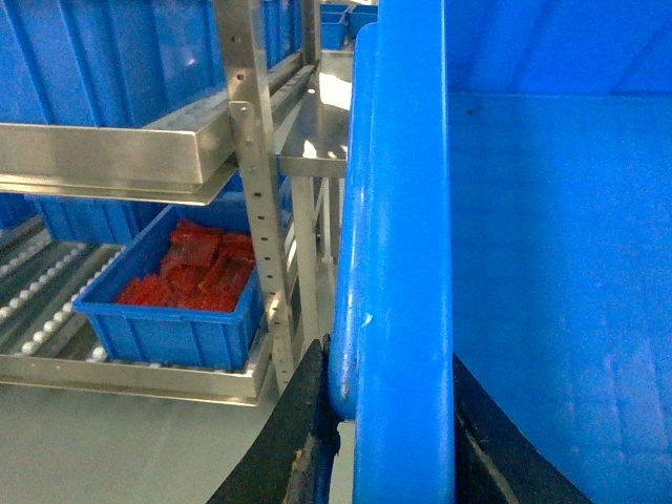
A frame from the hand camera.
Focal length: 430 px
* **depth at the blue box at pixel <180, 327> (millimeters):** 861
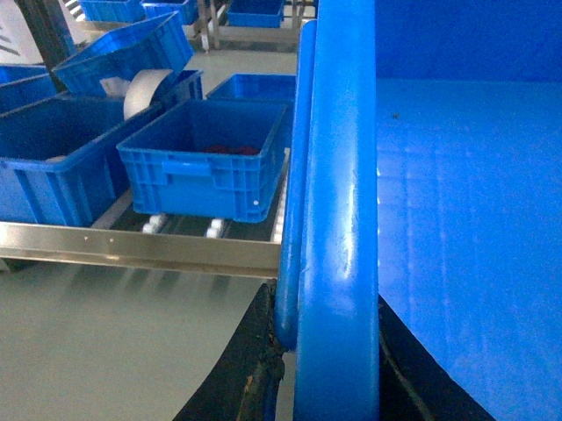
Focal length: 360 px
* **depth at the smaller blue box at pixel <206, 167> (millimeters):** 703
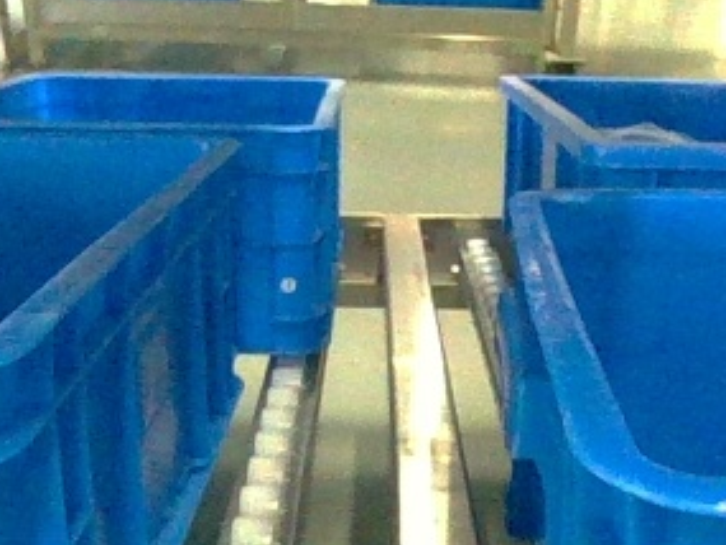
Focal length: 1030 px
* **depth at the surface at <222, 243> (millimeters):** 637
